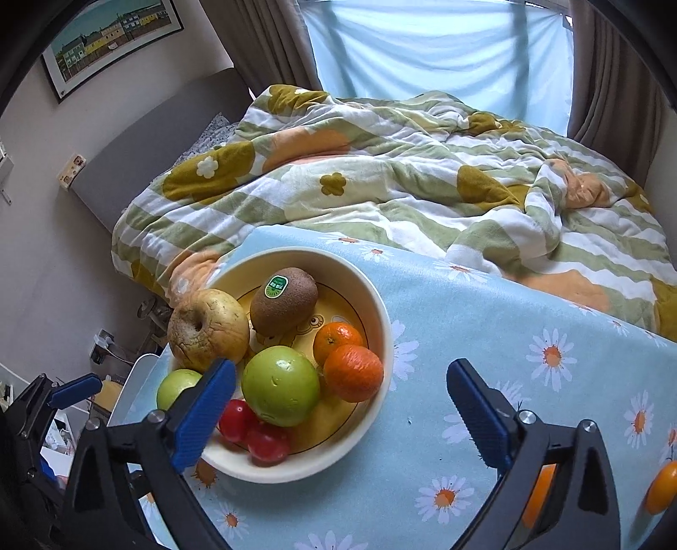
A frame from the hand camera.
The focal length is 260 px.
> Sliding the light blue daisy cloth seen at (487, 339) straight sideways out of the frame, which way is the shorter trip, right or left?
Right
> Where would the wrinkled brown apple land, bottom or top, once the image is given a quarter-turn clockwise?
Top
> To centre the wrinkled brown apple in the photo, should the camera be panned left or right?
Left
